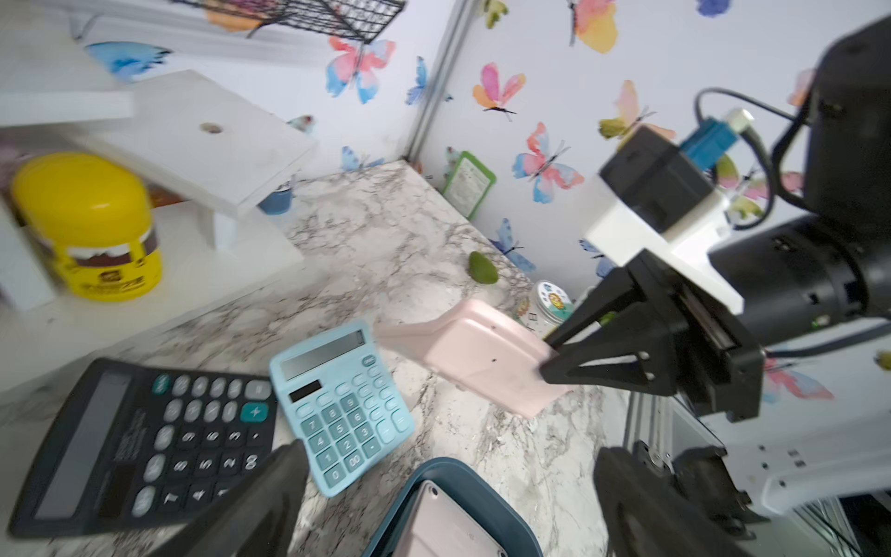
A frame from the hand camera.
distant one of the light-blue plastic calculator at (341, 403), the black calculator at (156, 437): the light-blue plastic calculator
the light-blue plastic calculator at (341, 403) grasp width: 11.7 centimeters
